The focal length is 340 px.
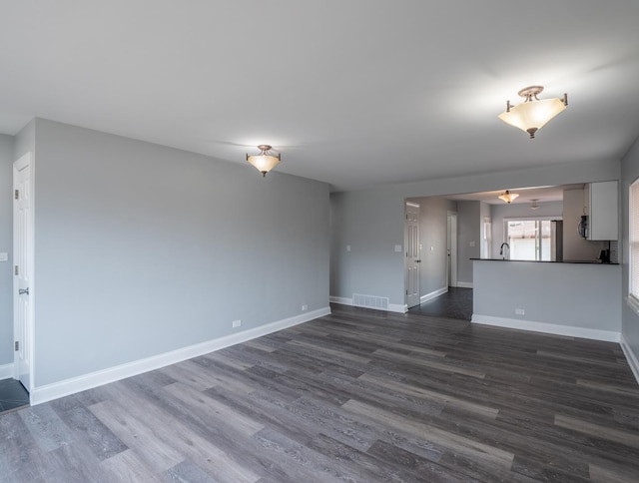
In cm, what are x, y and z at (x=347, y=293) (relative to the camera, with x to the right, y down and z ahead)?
(63, 116, 745)

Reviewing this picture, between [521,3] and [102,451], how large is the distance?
12.0 feet

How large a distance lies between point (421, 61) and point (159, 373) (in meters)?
3.89

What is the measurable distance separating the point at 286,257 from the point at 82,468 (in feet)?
12.4

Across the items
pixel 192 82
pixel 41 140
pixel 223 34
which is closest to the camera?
pixel 223 34

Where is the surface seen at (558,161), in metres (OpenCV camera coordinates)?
(3.32, -1.12, 4.68)

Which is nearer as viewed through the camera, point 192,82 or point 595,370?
point 192,82

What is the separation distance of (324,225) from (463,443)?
14.9ft

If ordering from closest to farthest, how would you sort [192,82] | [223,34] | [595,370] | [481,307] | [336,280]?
[223,34]
[192,82]
[595,370]
[481,307]
[336,280]

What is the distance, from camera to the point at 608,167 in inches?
182

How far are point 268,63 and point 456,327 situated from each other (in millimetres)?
5028

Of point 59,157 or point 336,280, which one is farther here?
point 336,280

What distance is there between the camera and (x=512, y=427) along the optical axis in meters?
2.65

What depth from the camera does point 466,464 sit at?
2213mm

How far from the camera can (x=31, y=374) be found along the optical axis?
3.04 meters

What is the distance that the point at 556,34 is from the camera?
179 centimetres

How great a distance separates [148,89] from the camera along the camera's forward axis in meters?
2.47

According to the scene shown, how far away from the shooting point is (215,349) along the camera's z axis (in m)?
4.48

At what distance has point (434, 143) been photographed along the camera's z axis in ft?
12.4

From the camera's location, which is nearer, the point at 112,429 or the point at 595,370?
the point at 112,429

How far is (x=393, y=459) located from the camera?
7.45 feet

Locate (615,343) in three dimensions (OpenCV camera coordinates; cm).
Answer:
(412, 143, 469)

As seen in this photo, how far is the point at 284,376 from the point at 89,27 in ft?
10.8
